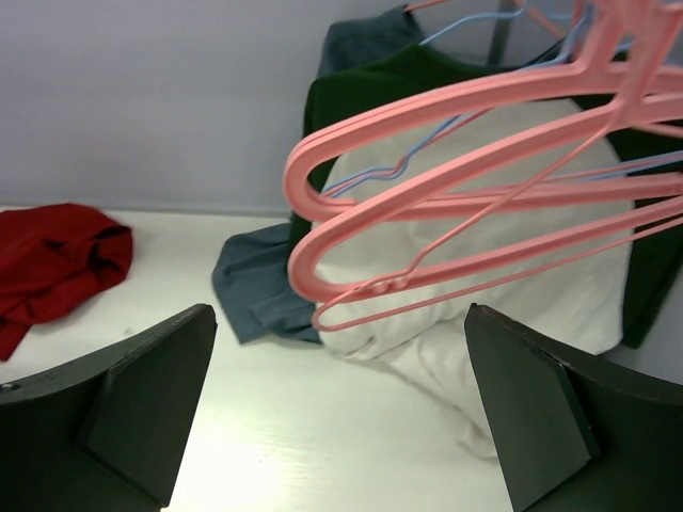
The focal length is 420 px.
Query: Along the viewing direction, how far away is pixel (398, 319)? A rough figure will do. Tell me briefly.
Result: Looks like 52cm.
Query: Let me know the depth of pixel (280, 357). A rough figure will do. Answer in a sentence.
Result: Pixel (280, 357) sits about 55cm away.
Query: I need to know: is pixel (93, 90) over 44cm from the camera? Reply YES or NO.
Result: YES
